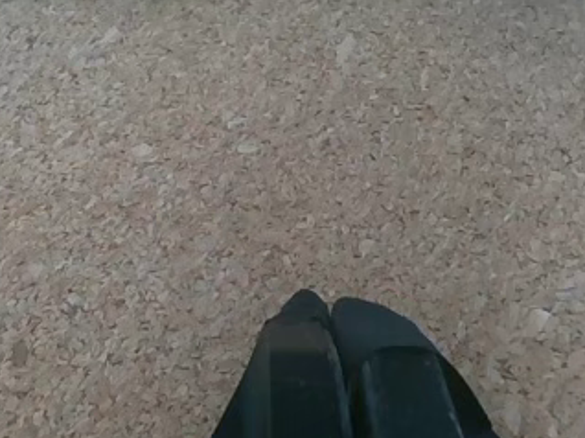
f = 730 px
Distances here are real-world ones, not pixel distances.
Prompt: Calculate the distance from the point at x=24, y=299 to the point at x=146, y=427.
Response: 3.0 cm

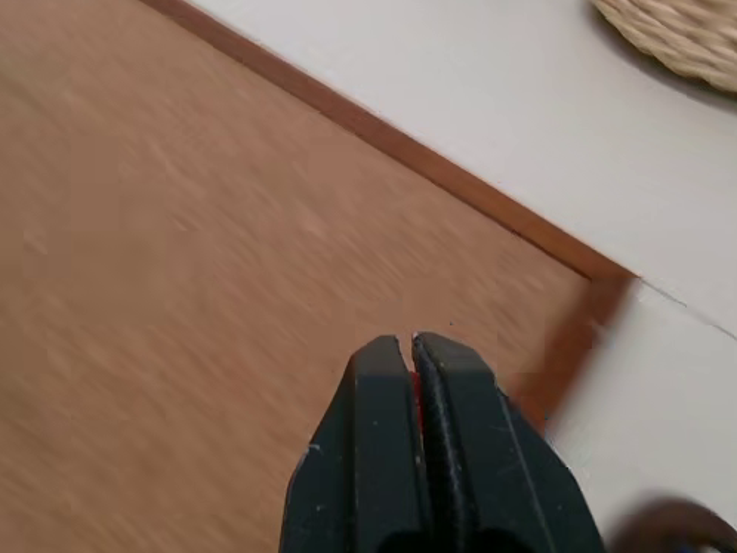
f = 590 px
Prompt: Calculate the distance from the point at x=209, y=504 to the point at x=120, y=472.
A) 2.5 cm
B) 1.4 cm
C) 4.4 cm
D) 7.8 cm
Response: A)

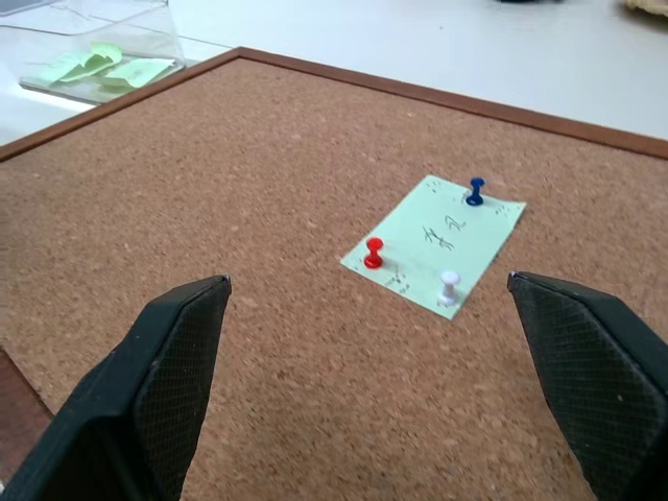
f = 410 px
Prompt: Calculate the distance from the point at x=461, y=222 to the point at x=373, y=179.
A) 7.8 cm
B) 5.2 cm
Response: B)

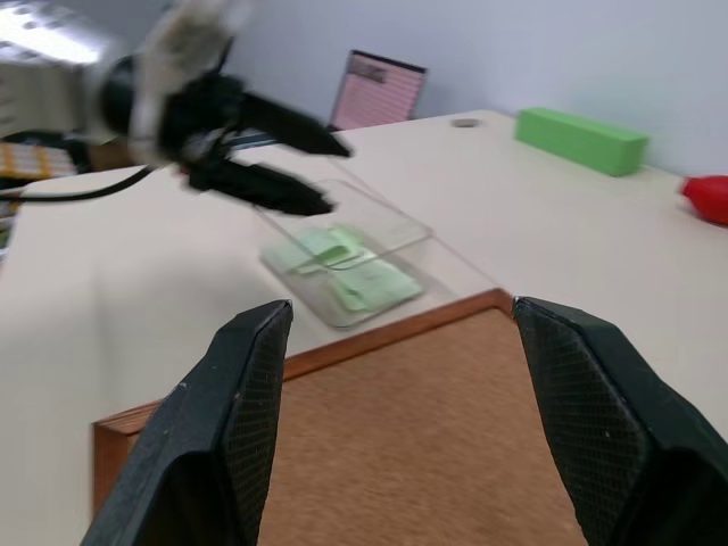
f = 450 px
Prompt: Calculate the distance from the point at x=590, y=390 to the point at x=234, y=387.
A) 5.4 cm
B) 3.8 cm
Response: A)

